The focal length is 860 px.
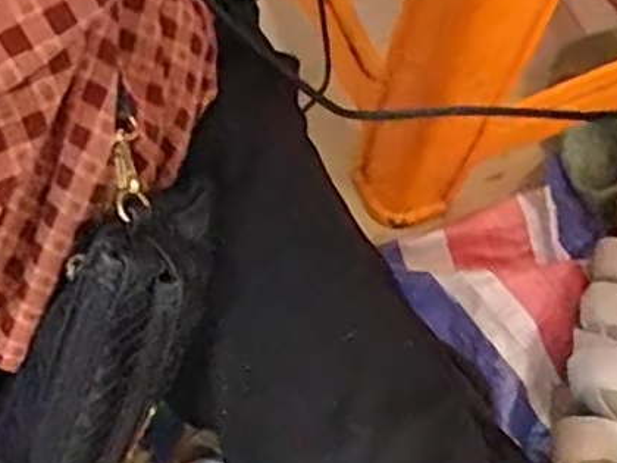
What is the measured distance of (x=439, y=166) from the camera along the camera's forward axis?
30.50 inches

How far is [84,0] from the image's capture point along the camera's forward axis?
286 mm

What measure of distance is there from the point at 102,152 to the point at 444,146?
0.459m

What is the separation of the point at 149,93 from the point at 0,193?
8.8cm

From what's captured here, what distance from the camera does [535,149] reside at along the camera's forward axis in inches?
33.77

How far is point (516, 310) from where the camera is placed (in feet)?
2.589

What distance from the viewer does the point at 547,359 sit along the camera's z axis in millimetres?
781

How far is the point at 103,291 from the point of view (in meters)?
0.331

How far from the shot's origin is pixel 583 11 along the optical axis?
89.4cm

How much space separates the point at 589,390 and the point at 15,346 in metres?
0.522

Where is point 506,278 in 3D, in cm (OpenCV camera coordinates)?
(18.7, 4.5, 81.6)

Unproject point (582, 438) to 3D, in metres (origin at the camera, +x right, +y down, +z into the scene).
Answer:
(0.231, 0.175, 0.715)

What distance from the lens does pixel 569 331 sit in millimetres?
804

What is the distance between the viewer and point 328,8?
737mm

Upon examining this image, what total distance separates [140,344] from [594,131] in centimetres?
61.6

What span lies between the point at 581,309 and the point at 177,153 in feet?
1.621

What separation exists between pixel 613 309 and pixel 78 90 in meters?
0.557

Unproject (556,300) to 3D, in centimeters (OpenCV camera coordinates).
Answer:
(23.3, 6.6, 80.9)
